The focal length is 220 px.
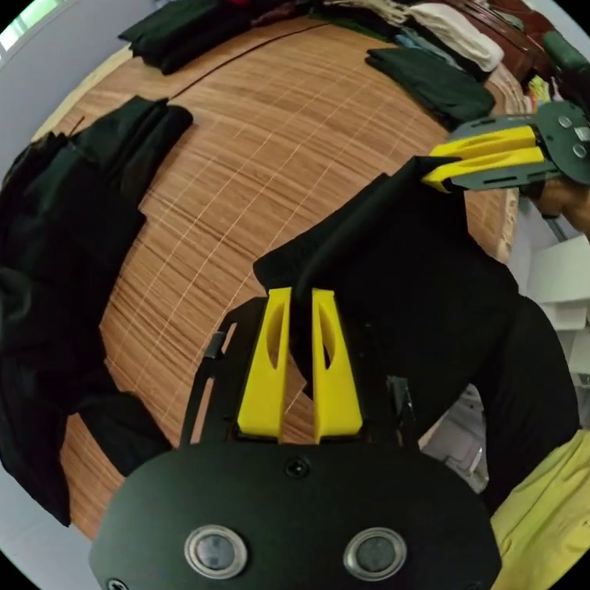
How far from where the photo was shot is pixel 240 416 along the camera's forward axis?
0.062 meters

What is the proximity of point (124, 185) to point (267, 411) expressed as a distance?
40.2cm

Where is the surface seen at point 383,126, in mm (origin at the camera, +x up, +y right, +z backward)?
(311, 163, -321)

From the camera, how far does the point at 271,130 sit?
0.318m

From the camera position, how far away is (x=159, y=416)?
0.843 ft

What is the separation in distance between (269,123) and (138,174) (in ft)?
0.785

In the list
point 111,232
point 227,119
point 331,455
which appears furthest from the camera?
point 227,119

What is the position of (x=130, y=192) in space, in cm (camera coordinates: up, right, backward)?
(16.5, -26.5, -27.6)

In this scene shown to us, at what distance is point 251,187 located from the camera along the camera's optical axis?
11.84 inches

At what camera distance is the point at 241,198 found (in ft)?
0.979

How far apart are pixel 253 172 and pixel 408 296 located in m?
0.279

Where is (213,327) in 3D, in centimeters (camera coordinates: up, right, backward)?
(-4.1, -10.5, -27.3)

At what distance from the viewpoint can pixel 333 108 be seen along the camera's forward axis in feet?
1.074

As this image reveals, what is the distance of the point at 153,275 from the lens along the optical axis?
0.282 m

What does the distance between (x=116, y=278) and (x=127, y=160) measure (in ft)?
0.666

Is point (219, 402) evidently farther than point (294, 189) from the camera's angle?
No

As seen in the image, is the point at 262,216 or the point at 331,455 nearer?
the point at 331,455

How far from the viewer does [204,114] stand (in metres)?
0.325

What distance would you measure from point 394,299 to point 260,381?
8.24 inches

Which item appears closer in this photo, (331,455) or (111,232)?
(331,455)

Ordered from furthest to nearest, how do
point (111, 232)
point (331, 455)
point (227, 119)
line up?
point (227, 119) → point (111, 232) → point (331, 455)

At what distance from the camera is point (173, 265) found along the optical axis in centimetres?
28.4

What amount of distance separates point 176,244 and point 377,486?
0.335m
